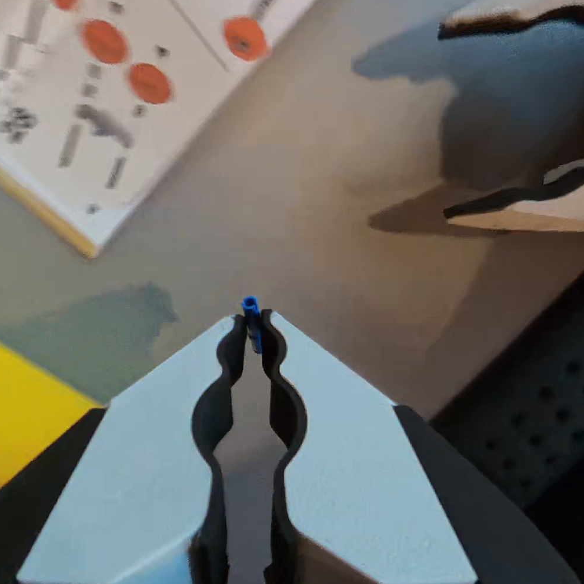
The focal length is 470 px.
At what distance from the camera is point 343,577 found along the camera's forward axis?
0.200 ft

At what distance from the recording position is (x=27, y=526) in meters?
0.064

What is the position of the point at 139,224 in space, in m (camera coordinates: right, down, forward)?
(-0.068, -0.028, 0.211)

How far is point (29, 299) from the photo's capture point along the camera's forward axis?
0.667 feet

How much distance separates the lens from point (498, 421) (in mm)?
279

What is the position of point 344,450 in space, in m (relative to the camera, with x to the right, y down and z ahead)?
(0.009, 0.029, 0.083)

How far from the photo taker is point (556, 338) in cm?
28.1

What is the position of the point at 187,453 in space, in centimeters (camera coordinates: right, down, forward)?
(-1.9, 2.9, 8.0)

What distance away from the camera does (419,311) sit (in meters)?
0.267

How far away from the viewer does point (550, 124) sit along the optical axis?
261 mm

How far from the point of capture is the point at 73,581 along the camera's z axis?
0.057 m

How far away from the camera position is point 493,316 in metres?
0.283

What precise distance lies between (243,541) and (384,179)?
22.2 centimetres
